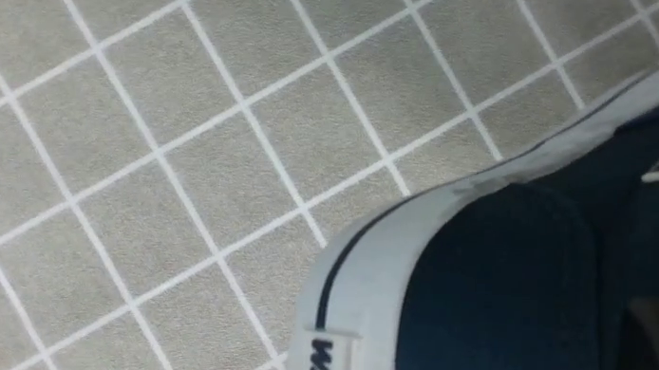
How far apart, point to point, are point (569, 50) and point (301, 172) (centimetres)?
11.8cm

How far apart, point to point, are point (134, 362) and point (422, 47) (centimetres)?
17.2cm

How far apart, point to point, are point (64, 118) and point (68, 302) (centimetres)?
7.4cm

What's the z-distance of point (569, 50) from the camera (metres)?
0.342m

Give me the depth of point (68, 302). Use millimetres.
351mm

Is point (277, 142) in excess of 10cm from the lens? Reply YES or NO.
YES

